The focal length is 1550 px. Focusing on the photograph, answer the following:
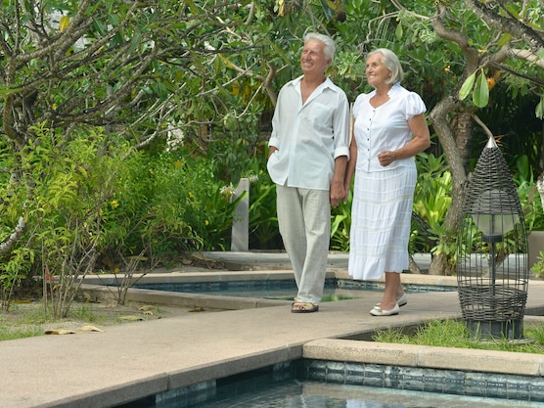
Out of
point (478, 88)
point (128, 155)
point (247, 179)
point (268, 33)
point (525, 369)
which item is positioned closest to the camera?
point (478, 88)

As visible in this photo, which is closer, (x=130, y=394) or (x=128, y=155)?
(x=130, y=394)

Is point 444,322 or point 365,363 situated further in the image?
point 444,322

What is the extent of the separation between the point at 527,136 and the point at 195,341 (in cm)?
2030

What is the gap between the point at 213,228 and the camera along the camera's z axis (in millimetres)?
22335

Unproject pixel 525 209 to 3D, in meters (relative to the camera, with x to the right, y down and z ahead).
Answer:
(3.04, 0.07, 18.59)

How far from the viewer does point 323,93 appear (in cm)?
1071

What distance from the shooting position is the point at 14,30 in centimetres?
1226

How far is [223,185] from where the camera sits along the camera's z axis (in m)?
22.8

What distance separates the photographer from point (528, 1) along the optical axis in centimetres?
955

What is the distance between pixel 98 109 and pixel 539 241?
979 cm

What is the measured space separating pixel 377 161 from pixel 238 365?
10.2 ft

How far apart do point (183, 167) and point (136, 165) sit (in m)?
6.16

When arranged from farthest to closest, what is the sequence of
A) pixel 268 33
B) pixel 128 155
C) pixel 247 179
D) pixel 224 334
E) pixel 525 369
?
pixel 247 179 > pixel 268 33 > pixel 128 155 > pixel 224 334 > pixel 525 369

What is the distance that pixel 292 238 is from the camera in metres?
10.9

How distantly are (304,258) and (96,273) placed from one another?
533 cm

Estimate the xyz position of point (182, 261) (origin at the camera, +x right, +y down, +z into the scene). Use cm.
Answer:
(-109, 70, 1887)

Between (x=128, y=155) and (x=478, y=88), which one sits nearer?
(x=478, y=88)

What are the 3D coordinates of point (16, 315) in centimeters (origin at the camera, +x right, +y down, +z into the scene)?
(-178, 78, 1076)

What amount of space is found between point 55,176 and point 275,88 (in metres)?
9.87

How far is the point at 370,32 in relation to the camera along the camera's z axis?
15296 millimetres

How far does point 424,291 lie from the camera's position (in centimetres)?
1568

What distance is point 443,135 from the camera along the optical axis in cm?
1538
